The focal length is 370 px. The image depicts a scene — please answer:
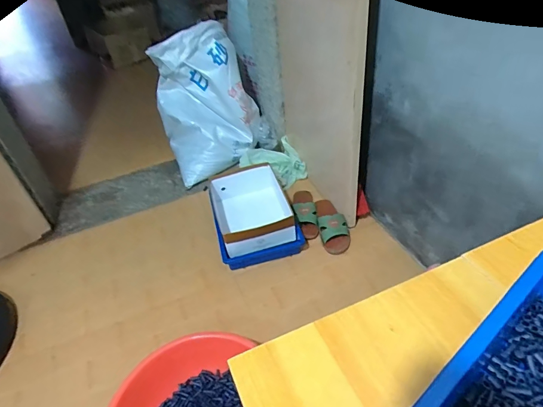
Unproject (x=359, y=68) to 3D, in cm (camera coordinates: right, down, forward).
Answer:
(19.7, -30.3, 82.8)

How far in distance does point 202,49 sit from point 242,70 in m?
0.258

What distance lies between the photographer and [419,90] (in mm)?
822

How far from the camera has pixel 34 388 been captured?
0.848 metres

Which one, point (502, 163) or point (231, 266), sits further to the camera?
point (231, 266)

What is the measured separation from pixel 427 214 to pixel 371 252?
0.629ft

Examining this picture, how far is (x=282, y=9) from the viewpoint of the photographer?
3.792 feet

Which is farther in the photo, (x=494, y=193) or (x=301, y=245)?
(x=301, y=245)

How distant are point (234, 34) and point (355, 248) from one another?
0.999 m

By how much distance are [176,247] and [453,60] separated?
2.803ft

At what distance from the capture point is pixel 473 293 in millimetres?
391

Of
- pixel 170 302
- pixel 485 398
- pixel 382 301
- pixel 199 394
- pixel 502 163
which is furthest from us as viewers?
pixel 170 302

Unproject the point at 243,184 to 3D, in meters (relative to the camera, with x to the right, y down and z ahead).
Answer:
(-0.094, -0.063, 1.236)

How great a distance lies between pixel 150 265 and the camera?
1.061 meters

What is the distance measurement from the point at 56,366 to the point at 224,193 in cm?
65.6

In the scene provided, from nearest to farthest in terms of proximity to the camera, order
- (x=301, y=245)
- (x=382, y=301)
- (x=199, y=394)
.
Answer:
(x=382, y=301), (x=199, y=394), (x=301, y=245)

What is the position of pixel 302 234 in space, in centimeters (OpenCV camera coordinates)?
(9.2, 9.3, 109.7)

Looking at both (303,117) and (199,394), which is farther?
(303,117)

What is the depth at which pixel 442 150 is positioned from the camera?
827 mm

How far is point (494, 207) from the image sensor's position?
0.730 meters

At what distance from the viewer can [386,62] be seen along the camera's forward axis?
0.879 metres

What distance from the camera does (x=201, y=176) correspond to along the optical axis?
1.352 meters

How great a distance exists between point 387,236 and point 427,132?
0.362 metres
